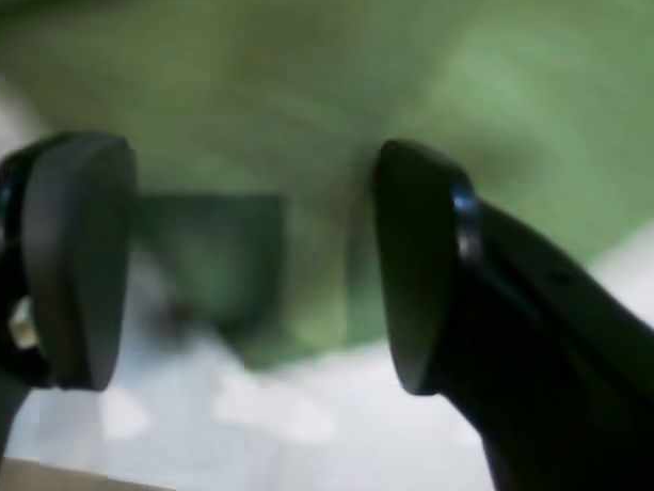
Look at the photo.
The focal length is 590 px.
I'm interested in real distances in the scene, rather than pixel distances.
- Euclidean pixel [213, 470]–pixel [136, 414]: 26 mm.
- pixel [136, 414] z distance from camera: 150 mm.
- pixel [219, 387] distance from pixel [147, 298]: 30 mm.
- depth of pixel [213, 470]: 155 mm.
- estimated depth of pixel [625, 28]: 148 mm.
